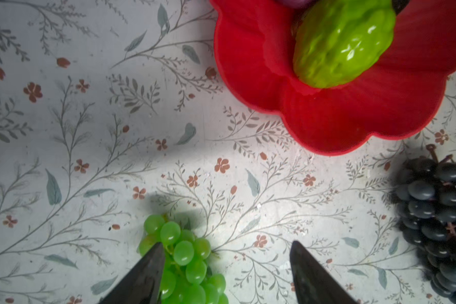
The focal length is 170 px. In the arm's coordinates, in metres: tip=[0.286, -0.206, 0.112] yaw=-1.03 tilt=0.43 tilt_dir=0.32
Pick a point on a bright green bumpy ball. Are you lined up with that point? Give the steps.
Bright green bumpy ball: at (344, 36)
Spot straight below the gripper: (215, 197)
Gap right in the picture: about 0.093 m
Gap up in the picture: about 0.130 m
Picture right, in the arm's axes = (cos(yaw), sin(yaw)) = (cos(-1.03), sin(-1.03)) = (0.515, -0.857)
Picture up, in the arm's axes = (-sin(yaw), cos(yaw)) = (0.857, 0.515)
Move = gap right * picture right + gap up * picture up = 0.093 * (0.515, -0.857) + 0.130 * (0.857, 0.515) = (0.159, -0.013) m
Goal = tip + move = (0.286, -0.206) + (0.159, -0.013) = (0.445, -0.219) m
Length of the move = sqrt(0.159^2 + (-0.013)^2) = 0.160 m
Lined up (within 0.02 m)? 0.160 >= 0.02, so no
